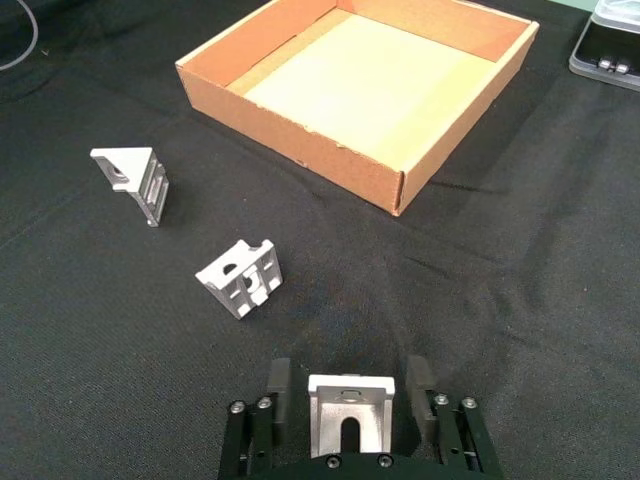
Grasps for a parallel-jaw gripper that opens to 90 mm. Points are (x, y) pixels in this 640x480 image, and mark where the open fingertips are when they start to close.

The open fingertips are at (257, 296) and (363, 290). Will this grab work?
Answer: No

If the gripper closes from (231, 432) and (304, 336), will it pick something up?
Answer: No

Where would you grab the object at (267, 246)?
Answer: [[231, 336], [278, 251]]

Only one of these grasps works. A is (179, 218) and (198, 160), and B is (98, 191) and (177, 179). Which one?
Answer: B

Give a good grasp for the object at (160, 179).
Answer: [[117, 205], [182, 170]]

